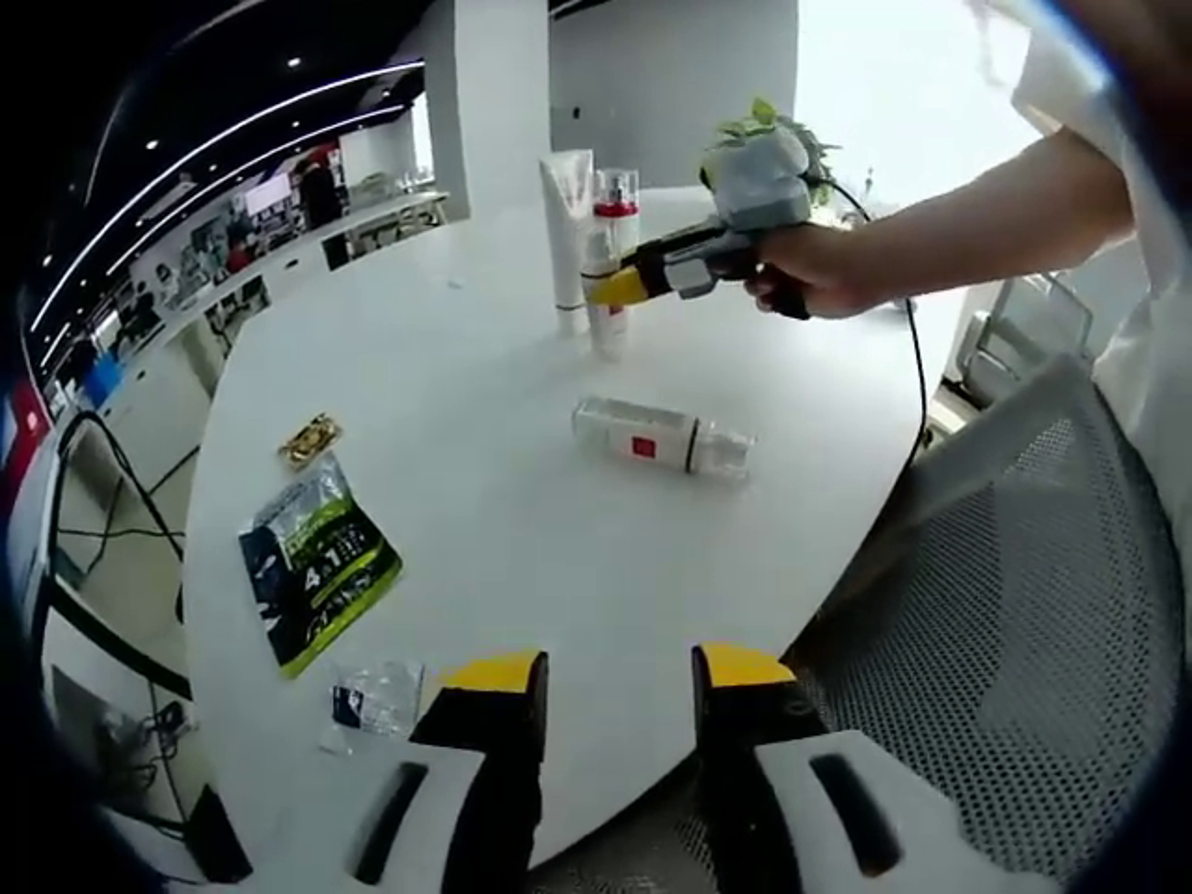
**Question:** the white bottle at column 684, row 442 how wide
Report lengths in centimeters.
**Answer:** 4 centimeters, roughly.

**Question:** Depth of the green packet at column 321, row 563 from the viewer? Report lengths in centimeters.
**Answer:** I'd estimate 20 centimeters.

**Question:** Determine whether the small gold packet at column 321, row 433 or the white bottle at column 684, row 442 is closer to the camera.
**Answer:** The white bottle is nearer.

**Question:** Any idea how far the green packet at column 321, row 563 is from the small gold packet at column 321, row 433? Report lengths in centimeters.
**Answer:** About 15 centimeters.

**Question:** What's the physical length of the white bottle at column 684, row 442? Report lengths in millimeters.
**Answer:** Estimated 118 millimeters.

